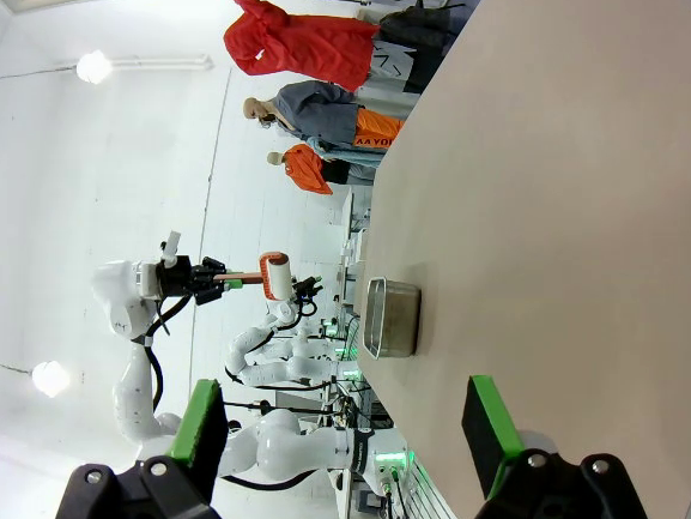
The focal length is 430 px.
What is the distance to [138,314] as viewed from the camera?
869 millimetres

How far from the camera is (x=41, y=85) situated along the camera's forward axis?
3850mm

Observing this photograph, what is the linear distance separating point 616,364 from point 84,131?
17.035 ft

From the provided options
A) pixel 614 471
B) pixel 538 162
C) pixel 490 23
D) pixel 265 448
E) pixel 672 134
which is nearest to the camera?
pixel 614 471

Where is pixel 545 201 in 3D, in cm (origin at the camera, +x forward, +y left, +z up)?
(30.8, -15.3, 4.5)

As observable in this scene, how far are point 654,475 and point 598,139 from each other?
7.97 inches

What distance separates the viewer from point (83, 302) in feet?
13.413

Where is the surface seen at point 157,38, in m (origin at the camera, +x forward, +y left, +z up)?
(3.988, 2.034, 2.390)

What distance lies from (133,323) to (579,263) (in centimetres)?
86.7

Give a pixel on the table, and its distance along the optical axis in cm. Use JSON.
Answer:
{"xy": [567, 218], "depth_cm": 27.4}

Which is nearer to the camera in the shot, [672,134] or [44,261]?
[672,134]

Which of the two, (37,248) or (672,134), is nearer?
(672,134)

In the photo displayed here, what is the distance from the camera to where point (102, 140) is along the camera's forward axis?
4.202m

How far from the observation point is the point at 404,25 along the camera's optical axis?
213.2cm

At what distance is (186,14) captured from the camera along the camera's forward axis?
12.097 feet

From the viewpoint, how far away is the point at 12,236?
12.158ft

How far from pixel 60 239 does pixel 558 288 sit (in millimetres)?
4920

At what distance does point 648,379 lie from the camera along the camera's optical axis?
0.175m
